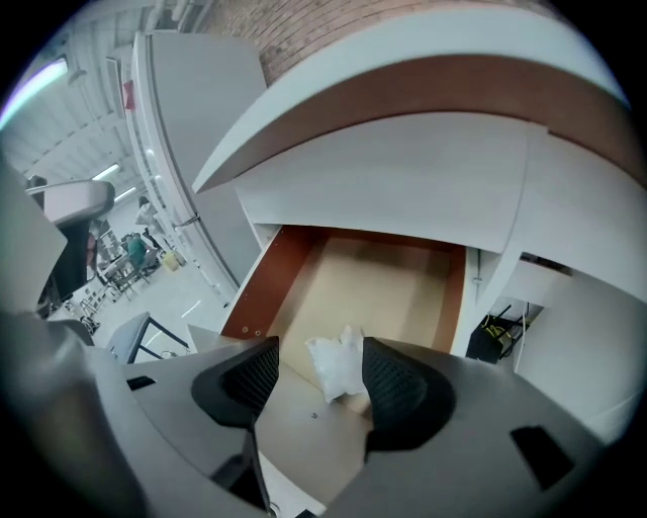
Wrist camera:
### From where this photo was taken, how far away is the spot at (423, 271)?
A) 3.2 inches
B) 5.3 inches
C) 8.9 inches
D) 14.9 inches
C) 8.9 inches

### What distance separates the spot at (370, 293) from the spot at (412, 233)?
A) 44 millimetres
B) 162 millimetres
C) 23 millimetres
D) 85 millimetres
B) 162 millimetres

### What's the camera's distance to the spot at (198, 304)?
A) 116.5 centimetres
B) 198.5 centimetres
A) 116.5 centimetres

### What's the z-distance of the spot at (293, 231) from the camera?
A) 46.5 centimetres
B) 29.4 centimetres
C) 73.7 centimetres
B) 29.4 centimetres

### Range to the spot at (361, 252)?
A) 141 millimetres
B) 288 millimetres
B) 288 millimetres

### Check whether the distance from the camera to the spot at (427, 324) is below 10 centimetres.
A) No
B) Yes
A) No

